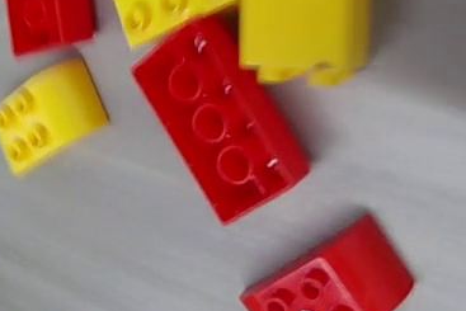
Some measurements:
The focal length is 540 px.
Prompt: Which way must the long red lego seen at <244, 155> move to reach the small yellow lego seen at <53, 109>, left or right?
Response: Left

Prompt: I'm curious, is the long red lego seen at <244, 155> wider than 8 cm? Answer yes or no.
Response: No

